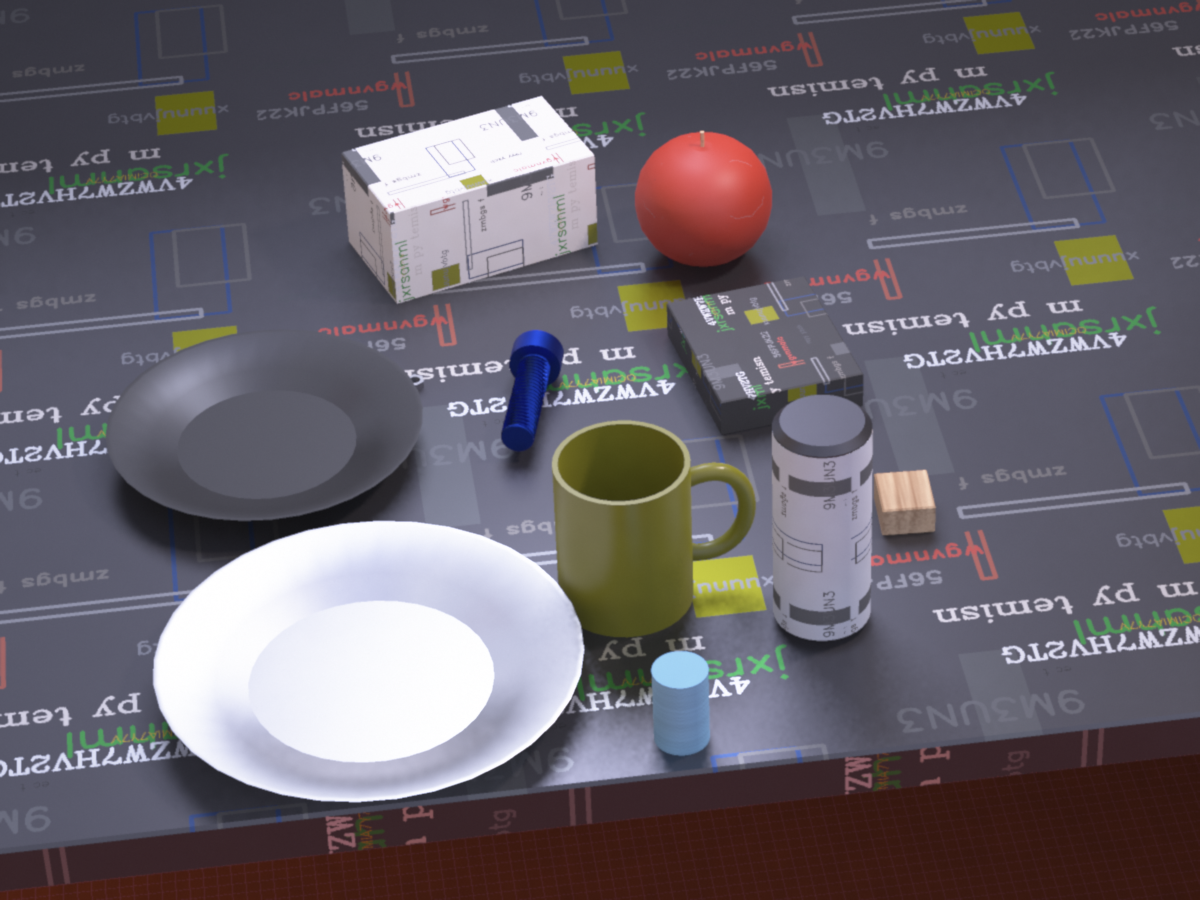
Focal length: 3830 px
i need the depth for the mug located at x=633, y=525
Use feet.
It's about 6.7ft away.
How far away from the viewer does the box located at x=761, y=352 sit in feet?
Approximately 7.4ft.
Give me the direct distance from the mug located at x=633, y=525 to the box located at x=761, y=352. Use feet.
My estimate is 0.8ft.
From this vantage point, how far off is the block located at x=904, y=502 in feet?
The camera is 7.0ft from the block located at x=904, y=502.
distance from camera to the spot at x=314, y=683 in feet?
Maybe 6.7ft.
